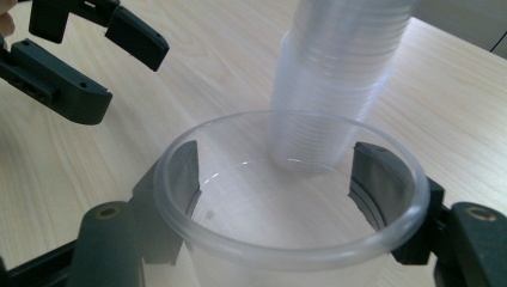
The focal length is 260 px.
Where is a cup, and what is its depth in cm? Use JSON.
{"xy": [273, 227], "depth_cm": 18.4}
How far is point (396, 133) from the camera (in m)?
0.251
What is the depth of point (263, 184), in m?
0.205
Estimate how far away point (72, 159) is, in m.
0.206
